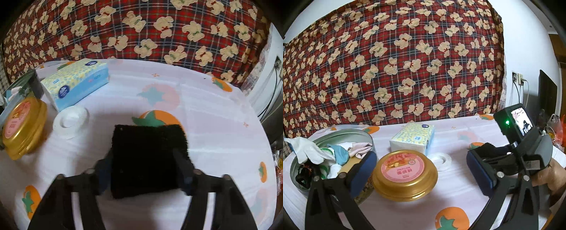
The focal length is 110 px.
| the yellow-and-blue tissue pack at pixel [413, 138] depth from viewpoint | 0.26 metres |
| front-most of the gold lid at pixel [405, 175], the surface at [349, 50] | the gold lid at pixel [405, 175] |
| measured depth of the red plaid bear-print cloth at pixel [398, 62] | 0.40 metres |
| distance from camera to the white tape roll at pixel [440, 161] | 0.25 metres |
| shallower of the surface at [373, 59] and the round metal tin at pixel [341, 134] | the round metal tin at pixel [341, 134] |
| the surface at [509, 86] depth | 0.55 metres |
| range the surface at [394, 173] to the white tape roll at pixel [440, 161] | 0.13 metres |
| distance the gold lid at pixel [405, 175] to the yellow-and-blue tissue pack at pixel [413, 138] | 0.12 metres |
